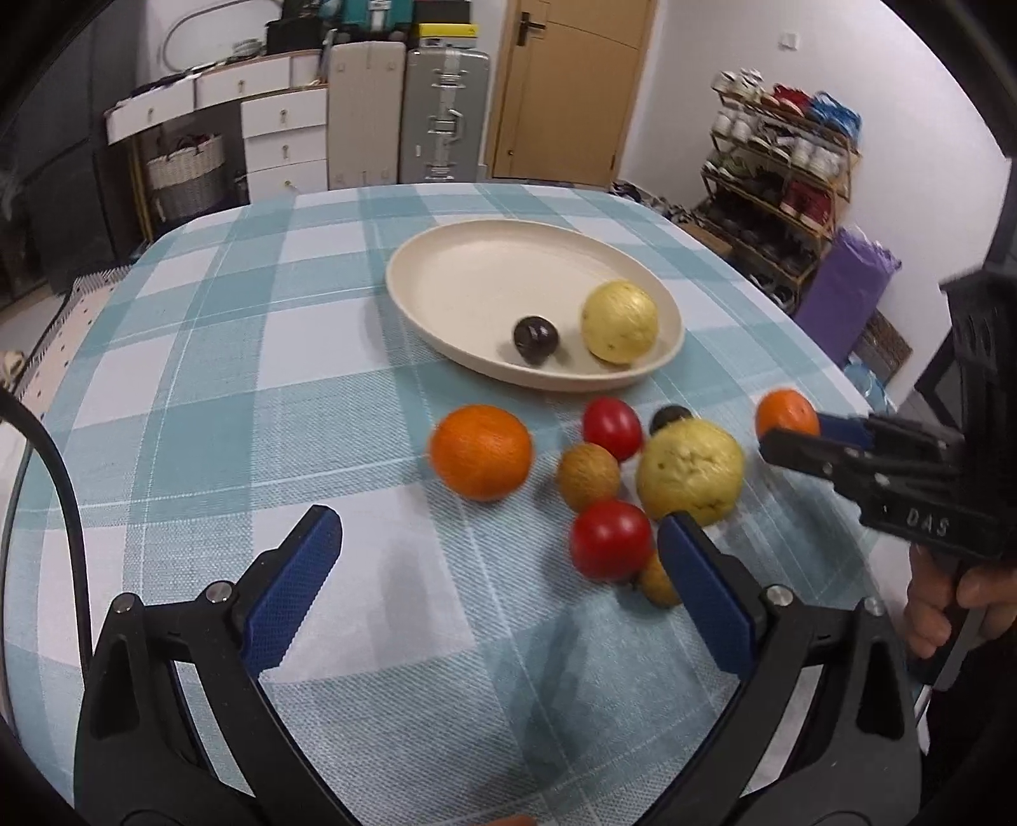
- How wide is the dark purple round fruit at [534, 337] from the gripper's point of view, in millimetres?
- 24 millimetres
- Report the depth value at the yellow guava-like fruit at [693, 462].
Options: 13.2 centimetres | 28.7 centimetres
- 13.2 centimetres
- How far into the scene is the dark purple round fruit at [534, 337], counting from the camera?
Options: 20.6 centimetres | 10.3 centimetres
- 20.6 centimetres
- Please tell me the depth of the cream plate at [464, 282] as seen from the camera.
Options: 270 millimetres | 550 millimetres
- 270 millimetres
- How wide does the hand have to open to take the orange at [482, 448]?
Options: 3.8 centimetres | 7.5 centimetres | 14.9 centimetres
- 3.8 centimetres
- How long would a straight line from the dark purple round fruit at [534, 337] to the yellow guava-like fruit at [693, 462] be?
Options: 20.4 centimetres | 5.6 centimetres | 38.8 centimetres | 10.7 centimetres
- 10.7 centimetres
